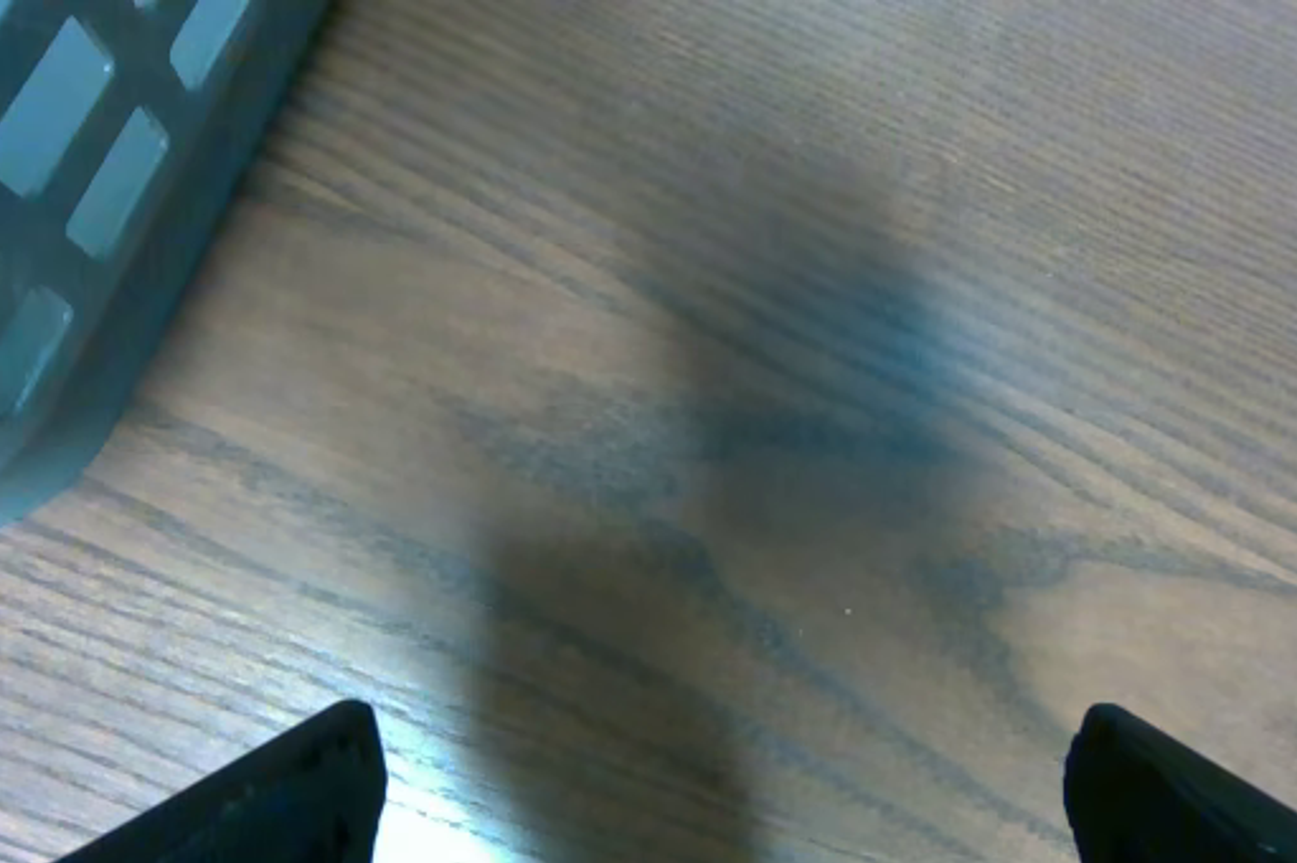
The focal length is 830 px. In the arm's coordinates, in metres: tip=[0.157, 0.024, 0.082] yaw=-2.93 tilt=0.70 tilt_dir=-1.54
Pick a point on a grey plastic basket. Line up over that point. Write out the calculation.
Grey plastic basket: pixel (85, 102)
Spot straight below the gripper: (651, 703)
Error right in the image ≈ -0.100 m
Error up in the image ≈ 0.096 m
Image right, in the arm's axes = (cos(yaw), sin(yaw)) = (cos(-2.93), sin(-2.93)) = (-0.978, -0.210)
Image up, in the arm's axes = (-sin(yaw), cos(yaw)) = (0.210, -0.978)
Move = error right × image right + error up × image up = -0.100 × (-0.978, -0.210) + 0.096 × (0.210, -0.978) = (0.118, -0.073) m
Goal = tip + move = (0.157, 0.024) + (0.118, -0.073) = (0.275, -0.049) m
Length of the move = √(0.118² + (-0.073)²) = 0.139 m
Lined up already (within 0.02 m)? 0.139 ≥ 0.02, so no
